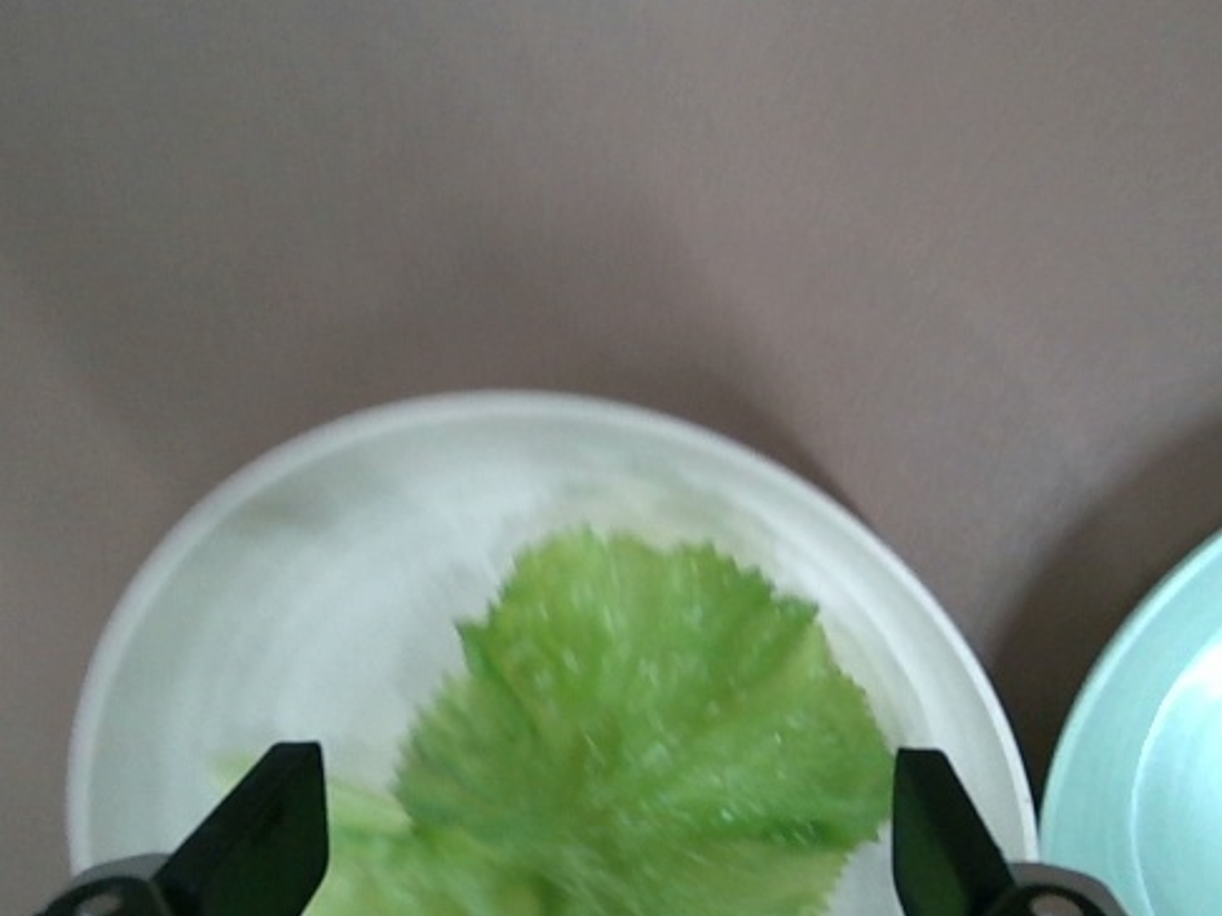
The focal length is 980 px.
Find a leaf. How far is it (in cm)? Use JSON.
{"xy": [638, 754], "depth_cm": 21.7}
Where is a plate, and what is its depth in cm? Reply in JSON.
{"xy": [337, 550], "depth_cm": 22.6}
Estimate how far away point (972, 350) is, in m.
0.221
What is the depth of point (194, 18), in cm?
22.8
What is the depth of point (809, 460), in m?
0.228
